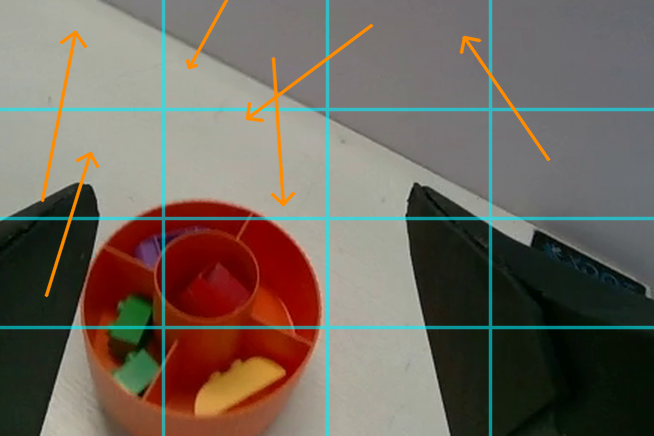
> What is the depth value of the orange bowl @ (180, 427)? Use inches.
12.8 in
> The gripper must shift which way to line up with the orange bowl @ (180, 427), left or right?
Left
